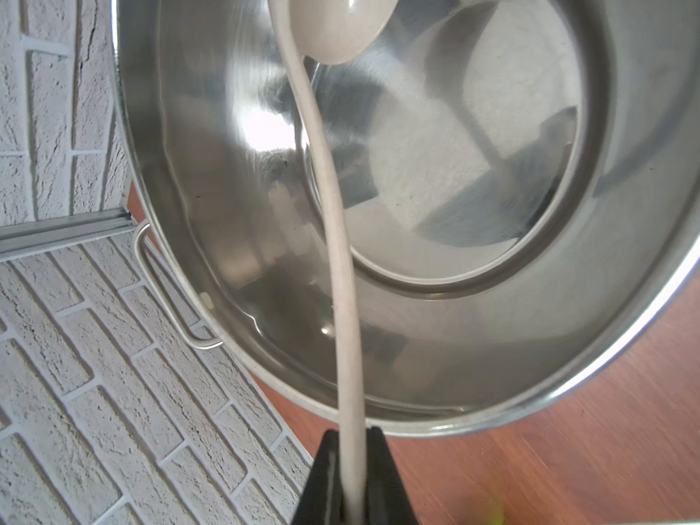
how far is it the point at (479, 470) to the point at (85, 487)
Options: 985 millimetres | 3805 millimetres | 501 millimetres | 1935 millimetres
501 millimetres
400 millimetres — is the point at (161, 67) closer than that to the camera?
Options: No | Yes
Yes
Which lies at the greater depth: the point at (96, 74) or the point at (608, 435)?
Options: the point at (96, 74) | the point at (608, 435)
the point at (96, 74)
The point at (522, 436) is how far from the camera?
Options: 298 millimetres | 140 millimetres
298 millimetres
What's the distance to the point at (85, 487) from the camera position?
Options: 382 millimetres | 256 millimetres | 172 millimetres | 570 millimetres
382 millimetres
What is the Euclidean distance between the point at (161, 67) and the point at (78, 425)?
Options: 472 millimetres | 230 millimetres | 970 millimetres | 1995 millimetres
472 millimetres
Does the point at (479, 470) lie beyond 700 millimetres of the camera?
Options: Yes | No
No
